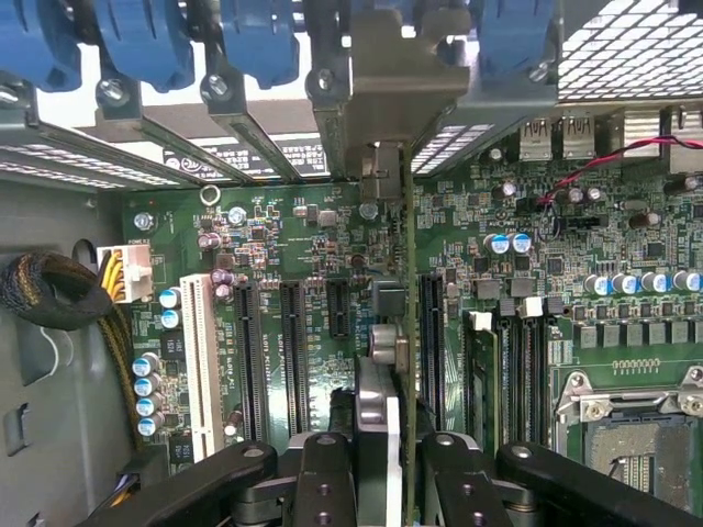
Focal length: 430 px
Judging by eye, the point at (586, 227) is 7 inches from the camera.
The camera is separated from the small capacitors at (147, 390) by 7 inches.
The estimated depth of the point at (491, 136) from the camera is 4 inches.
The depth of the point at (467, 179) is 8 inches.
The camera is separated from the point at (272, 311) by 8 inches.
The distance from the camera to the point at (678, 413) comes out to 8 inches.
